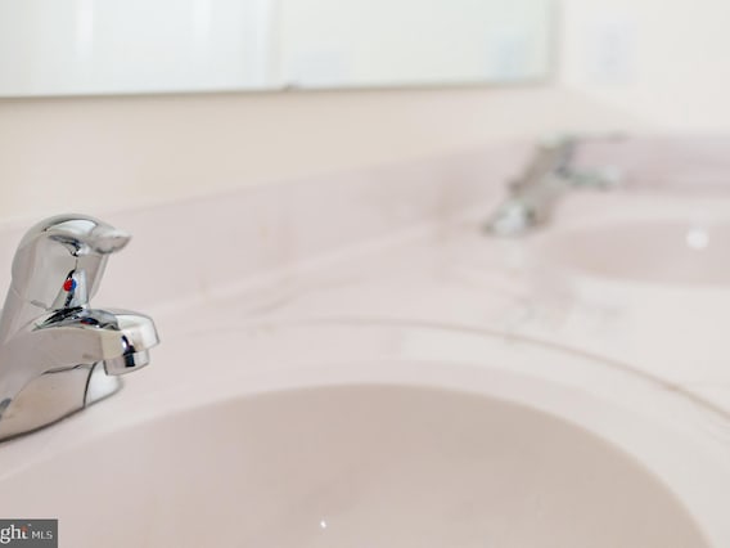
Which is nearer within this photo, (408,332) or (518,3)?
(408,332)

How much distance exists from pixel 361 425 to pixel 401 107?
52 centimetres

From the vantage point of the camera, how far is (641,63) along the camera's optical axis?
4.16 ft

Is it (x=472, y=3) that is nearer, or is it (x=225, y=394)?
(x=225, y=394)

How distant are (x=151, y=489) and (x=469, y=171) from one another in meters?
0.74

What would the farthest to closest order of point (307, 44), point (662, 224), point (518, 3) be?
point (518, 3) > point (662, 224) > point (307, 44)

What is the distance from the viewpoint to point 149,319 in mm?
400

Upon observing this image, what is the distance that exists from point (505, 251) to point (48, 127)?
0.53 m

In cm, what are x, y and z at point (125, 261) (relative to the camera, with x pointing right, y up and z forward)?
(-20, 1, 58)

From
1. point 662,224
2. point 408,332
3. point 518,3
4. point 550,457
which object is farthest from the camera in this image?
point 518,3

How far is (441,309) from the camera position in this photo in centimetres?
65

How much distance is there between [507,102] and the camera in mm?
1185

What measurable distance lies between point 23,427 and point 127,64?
0.30 m

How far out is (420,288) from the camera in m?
0.71

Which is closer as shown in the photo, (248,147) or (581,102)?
(248,147)

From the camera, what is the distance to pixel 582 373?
20.0 inches

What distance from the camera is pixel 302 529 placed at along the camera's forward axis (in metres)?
0.49

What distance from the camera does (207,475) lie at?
481mm

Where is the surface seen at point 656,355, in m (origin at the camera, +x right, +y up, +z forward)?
(0.23, -0.06, 0.53)

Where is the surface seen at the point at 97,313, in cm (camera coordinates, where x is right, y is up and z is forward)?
(-16, -2, 40)

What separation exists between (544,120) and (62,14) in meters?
0.97

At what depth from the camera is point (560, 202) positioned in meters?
1.08

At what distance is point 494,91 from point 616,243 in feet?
1.09
